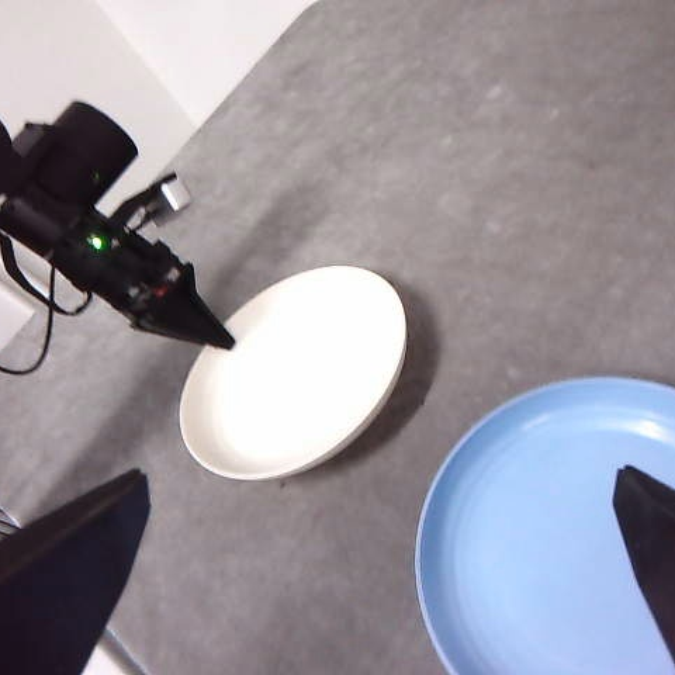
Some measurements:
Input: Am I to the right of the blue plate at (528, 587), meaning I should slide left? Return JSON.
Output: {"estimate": false}
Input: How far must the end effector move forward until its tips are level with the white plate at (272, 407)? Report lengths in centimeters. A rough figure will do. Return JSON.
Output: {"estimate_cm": 34}
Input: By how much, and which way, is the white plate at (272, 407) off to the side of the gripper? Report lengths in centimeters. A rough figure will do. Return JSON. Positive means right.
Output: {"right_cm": -9}
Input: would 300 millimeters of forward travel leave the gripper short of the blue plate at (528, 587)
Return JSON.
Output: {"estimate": false}
